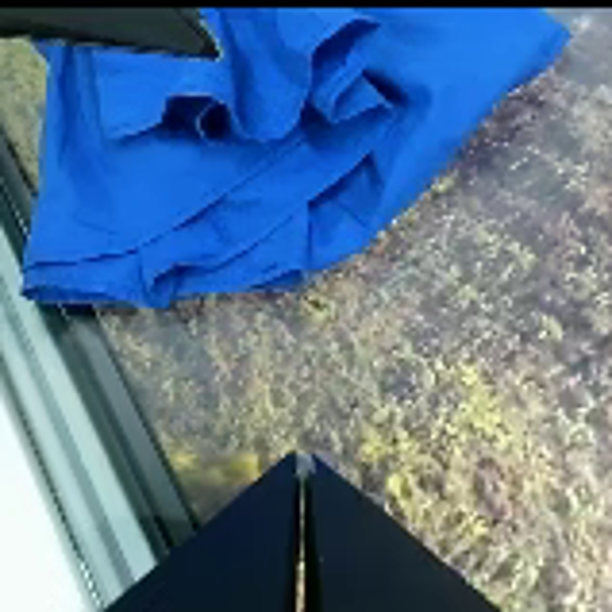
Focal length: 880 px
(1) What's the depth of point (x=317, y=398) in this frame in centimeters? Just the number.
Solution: 48.7
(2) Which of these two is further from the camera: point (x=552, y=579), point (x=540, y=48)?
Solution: point (x=540, y=48)
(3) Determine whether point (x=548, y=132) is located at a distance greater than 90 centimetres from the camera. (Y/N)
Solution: N.
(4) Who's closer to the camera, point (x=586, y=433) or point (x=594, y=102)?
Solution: point (x=586, y=433)
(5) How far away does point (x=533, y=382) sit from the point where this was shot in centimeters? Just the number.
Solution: 44.6
